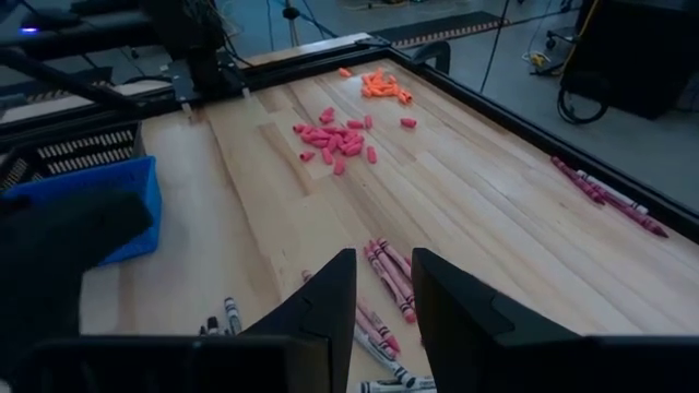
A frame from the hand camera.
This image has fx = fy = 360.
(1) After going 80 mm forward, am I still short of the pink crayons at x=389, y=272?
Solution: Yes
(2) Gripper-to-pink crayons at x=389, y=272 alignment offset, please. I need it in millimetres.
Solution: 24 mm to the right and 127 mm down
